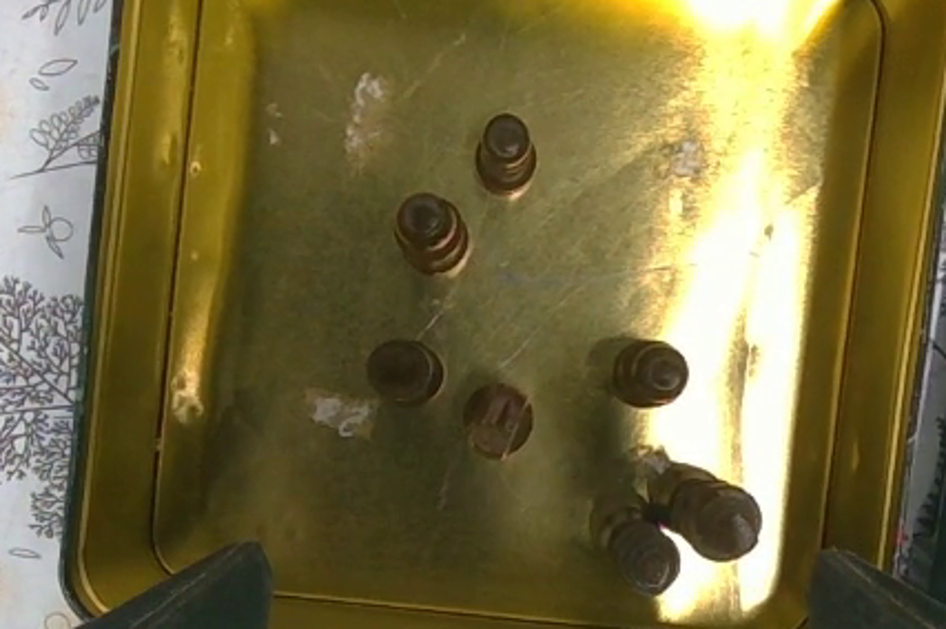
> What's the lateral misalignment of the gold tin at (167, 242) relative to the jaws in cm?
Left by 9cm
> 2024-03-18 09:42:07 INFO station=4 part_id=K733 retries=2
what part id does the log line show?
the part id in the log line is K733.
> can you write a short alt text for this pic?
small dark brown turned pieces, some standing and some tipped over, scattered in a shiny gold tray.
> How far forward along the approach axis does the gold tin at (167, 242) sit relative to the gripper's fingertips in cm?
Around 9cm
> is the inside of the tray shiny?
yes, it's shiny and reflects a bright glare on one side.
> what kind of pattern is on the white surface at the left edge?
it has line drawings of plants, with leafy sprigs and branches.
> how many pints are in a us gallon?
there are 8 us pints in a us gallon.
